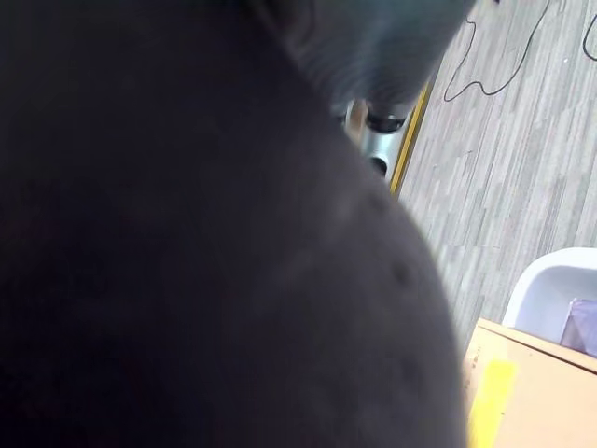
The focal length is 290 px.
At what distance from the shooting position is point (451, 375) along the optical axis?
0.05 m

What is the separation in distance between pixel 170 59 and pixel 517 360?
36.7cm

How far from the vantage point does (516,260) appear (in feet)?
3.07

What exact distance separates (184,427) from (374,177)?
0.06 meters

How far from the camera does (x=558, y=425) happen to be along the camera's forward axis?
0.23 meters

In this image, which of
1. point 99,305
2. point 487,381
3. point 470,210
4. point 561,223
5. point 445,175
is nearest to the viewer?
point 99,305

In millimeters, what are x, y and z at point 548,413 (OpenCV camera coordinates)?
(219, 145, 236)

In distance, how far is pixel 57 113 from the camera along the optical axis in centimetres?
4.6

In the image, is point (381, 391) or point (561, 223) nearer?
point (381, 391)

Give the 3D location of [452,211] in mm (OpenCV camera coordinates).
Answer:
(767, -123, 1332)

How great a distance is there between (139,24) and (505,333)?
0.38 metres

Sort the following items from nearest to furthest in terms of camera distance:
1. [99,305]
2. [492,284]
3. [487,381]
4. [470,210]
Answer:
[99,305], [487,381], [492,284], [470,210]

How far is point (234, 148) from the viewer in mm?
50

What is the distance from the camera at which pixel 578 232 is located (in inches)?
30.58

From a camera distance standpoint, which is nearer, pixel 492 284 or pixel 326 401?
pixel 326 401

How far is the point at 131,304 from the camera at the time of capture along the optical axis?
45mm

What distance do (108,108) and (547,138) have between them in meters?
1.33

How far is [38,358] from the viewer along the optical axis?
0.135 feet

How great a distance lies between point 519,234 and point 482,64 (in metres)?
1.04

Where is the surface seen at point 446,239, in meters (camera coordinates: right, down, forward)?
(0.727, 0.005, 1.314)

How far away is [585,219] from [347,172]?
3.502 feet

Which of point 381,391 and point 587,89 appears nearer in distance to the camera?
point 381,391

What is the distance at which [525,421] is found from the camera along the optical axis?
0.25 meters
